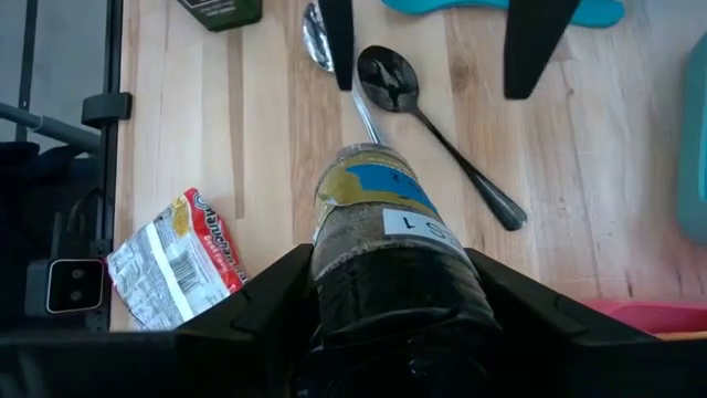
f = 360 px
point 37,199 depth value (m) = 0.710
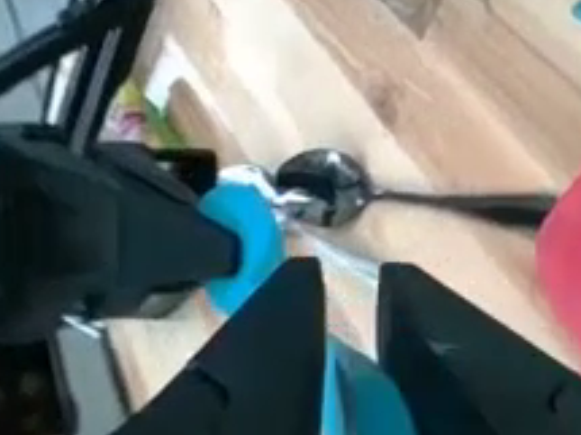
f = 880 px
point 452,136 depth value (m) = 0.378
